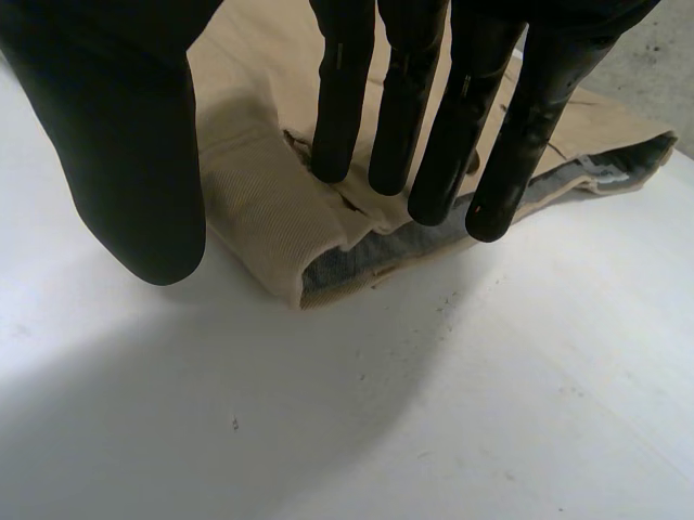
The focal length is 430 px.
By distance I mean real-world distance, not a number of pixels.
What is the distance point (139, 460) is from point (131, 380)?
0.018 meters

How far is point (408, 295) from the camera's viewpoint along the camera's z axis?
14.7cm

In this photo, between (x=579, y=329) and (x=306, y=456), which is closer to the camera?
(x=306, y=456)

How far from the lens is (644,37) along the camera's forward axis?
515 mm

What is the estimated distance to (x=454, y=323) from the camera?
5.74 inches

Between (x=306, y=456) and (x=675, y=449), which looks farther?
(x=675, y=449)

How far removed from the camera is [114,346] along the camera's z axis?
10.1 cm

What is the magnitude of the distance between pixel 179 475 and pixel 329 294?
63mm

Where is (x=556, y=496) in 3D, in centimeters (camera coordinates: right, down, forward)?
(5.8, 6.5, 11.4)

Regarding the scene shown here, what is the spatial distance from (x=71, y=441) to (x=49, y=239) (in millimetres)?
56

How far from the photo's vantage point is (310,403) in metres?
0.108

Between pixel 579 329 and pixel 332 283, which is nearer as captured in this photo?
pixel 332 283

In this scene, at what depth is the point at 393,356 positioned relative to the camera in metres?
0.127

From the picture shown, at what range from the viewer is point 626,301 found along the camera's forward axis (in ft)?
0.646

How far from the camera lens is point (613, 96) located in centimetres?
55.3

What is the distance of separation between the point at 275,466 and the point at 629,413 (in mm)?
125

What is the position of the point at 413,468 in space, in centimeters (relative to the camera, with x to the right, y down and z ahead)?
(1.8, 5.3, 10.6)
